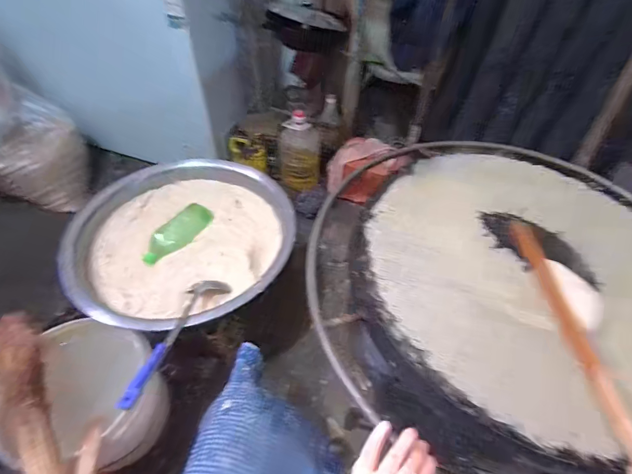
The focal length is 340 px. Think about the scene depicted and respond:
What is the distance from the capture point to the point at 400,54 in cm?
123.2

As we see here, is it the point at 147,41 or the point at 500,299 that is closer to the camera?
the point at 500,299

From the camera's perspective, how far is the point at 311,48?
1.323 m

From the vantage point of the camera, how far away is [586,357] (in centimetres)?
49.6

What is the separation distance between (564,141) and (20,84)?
185.3 centimetres

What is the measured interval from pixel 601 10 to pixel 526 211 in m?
0.623

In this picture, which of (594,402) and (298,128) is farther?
(298,128)

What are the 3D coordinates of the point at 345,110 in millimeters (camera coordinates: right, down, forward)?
(118, -513, 1381)

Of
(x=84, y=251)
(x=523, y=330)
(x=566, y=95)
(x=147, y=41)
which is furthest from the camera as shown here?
(x=147, y=41)

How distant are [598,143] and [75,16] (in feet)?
6.605

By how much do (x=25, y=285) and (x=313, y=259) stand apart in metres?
1.388

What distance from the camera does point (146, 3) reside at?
1.712 meters

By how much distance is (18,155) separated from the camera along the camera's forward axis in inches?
49.32

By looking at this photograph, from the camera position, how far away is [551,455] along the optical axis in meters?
0.431

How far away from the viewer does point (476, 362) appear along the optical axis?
52.4 centimetres

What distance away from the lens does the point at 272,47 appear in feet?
4.250

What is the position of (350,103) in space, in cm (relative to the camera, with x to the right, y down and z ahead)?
(13.7, -53.4, 135.9)

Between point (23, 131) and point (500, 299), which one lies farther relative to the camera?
point (23, 131)

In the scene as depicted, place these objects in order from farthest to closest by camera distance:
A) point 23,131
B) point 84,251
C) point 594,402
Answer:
point 23,131 → point 84,251 → point 594,402

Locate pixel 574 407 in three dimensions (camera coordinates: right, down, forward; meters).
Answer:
(0.360, 0.238, 0.473)

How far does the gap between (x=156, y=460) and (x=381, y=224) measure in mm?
782

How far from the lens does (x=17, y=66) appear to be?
1.207 metres

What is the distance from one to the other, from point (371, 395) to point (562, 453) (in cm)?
37.8
